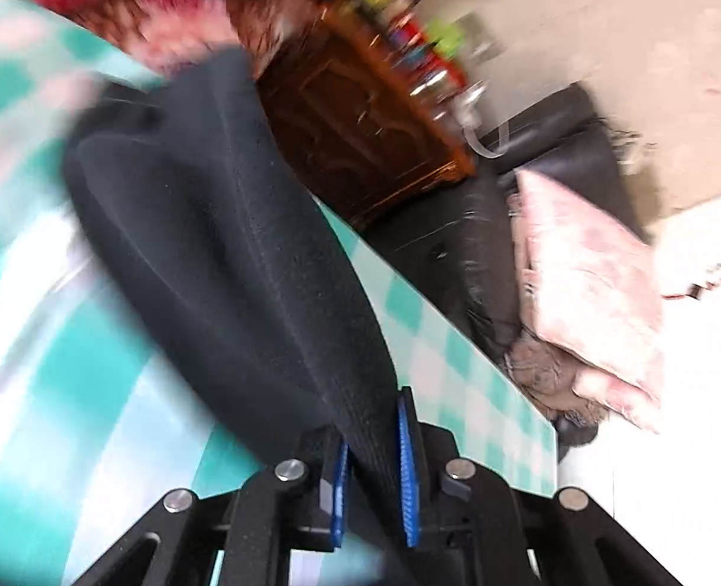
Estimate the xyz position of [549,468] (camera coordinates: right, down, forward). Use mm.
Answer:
(369, 343, 592)

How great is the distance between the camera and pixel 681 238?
3.763ft

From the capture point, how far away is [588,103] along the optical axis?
2.965 feet

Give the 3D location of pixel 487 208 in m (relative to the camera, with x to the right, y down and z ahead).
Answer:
(0.308, -0.209, 0.848)

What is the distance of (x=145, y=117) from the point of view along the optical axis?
0.177m

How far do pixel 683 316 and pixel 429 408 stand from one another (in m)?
1.318

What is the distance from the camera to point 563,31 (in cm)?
84.1

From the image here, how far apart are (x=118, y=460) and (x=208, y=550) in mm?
162

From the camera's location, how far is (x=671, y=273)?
1123 mm

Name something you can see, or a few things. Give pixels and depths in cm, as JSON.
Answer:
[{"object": "pant leg", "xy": [236, 251], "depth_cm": 19.8}]

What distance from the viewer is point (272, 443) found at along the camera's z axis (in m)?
0.185

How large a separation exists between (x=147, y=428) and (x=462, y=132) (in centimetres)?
104.0

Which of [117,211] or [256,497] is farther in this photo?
[117,211]

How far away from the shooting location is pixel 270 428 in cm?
18.6

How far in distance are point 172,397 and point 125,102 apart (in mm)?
191

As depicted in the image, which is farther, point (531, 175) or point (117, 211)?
point (531, 175)

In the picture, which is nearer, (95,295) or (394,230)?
(95,295)

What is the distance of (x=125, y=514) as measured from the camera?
154mm
